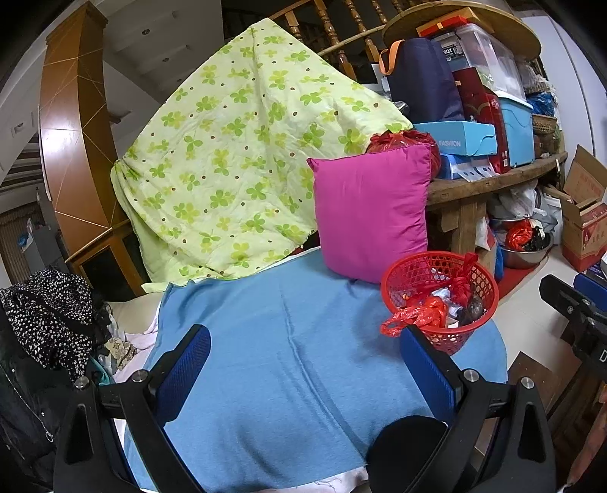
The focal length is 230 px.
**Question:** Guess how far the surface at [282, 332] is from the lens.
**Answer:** roughly 23.8 in

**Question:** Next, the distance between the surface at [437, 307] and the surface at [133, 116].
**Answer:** roughly 186.6 in

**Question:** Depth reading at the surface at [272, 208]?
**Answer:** roughly 46.1 in

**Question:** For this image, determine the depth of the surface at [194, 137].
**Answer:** roughly 40.3 in

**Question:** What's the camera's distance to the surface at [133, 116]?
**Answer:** roughly 104.8 in

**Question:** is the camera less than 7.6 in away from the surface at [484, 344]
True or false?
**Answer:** false

